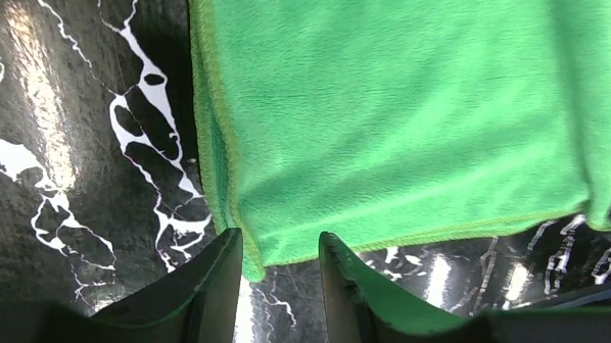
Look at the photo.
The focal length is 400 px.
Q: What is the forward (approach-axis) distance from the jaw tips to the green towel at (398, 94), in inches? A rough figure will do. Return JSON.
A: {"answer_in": 3}
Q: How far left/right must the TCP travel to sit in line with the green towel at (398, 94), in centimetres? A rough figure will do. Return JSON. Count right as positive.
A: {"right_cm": 5}
